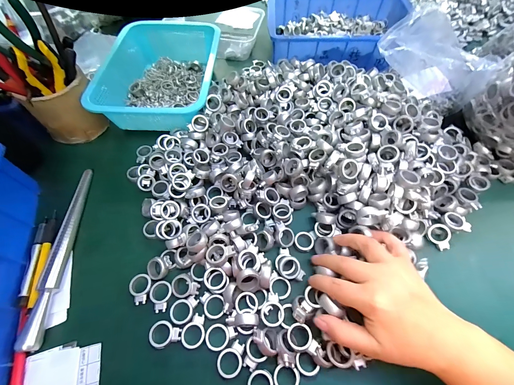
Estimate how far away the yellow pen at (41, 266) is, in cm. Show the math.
Edges: (54, 212), (31, 309)
Real span across the view ≈ 12.8 cm
Span in pixels = sqrt((54 - 31)^2 + (309 - 212)^2) = 100 px
Focal length ≈ 240 px
Depth = focal length * real span / span in pixels = 240 * 12.8 / 100 = 30.7 cm
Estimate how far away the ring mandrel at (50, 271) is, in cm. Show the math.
Edges: (92, 170), (23, 352)
Real span across the view ≈ 25.7 cm
Span in pixels = sqrt((92 - 23)^2 + (352 - 170)^2) = 195 px
Depth = focal length * real span / span in pixels = 240 * 25.7 / 195 = 31.6 cm
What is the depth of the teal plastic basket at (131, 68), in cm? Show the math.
Edges: (82, 94), (208, 94)
Real span across the view ≈ 23.6 cm
Span in pixels = 208 - 82 = 126 px
Depth = focal length * real span / span in pixels = 240 * 23.6 / 126 = 45.0 cm
